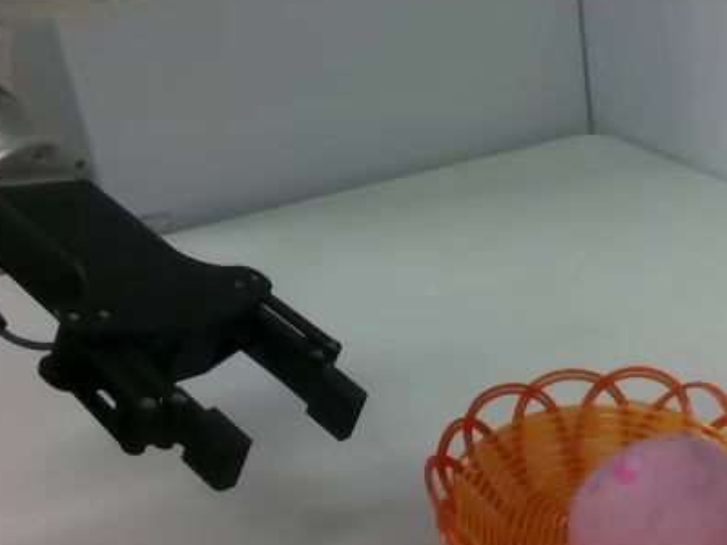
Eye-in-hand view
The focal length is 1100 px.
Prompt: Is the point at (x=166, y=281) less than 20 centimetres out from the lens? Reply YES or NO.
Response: NO

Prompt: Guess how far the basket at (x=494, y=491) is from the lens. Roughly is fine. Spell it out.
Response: forty-two centimetres

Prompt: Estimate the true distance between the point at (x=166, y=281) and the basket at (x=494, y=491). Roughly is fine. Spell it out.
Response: fifteen centimetres

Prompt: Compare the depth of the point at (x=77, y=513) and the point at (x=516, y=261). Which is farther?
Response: the point at (x=516, y=261)

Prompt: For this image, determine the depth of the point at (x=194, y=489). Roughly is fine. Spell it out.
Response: fifty-one centimetres

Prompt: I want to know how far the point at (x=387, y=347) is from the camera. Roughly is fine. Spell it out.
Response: sixty centimetres

